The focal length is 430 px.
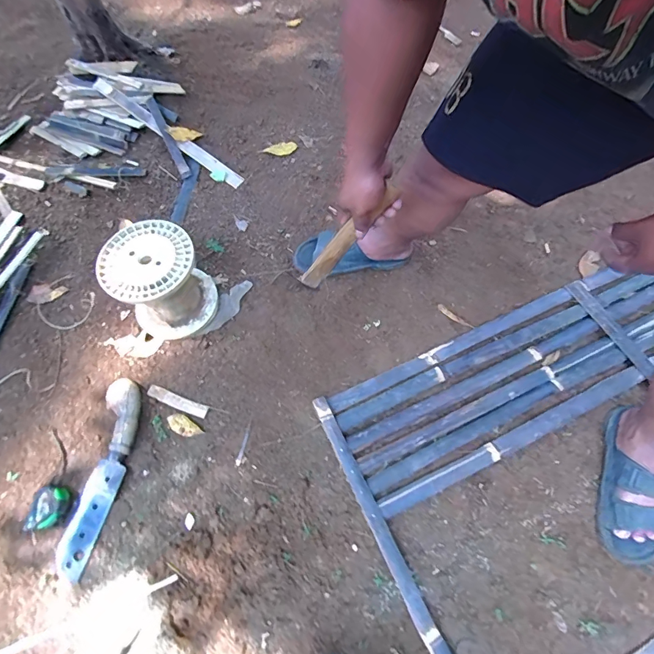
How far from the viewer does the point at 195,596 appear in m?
0.779

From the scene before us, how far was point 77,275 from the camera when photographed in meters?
1.077

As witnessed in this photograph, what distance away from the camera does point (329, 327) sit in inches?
39.73

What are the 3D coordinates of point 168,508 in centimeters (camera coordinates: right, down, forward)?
(-31.3, 35.9, 84.1)

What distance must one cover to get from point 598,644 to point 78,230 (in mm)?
1416

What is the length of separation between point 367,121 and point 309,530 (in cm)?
71.3

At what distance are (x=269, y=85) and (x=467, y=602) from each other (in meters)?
1.435

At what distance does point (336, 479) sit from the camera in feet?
2.809

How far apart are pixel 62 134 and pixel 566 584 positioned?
1583 mm

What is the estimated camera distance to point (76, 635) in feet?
2.478

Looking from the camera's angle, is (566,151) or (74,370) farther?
(74,370)

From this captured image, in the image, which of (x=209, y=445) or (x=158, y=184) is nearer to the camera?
(x=209, y=445)

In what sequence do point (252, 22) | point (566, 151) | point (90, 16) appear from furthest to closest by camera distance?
point (252, 22), point (90, 16), point (566, 151)

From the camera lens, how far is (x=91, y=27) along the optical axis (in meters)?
1.117

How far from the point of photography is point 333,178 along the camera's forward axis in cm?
121.2

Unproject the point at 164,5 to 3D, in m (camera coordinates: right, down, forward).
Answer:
(-0.612, -1.213, 1.605)

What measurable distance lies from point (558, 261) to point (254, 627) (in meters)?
1.042

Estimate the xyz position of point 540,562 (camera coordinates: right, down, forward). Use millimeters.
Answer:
(390, 432, 781)

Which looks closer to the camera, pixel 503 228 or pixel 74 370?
pixel 74 370

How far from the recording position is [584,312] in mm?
978

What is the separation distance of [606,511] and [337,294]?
2.297 ft

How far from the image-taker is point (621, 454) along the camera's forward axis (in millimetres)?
799

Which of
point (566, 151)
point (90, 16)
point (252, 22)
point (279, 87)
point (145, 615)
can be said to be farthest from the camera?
point (252, 22)
